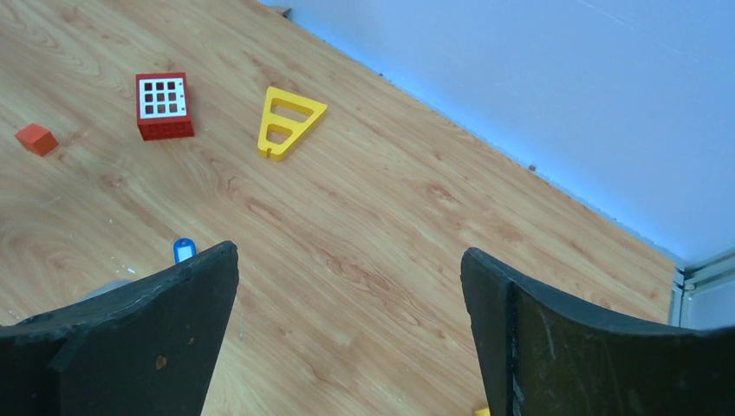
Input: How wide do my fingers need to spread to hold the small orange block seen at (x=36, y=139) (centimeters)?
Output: 3.2
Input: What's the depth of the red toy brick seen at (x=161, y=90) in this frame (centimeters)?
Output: 50.2
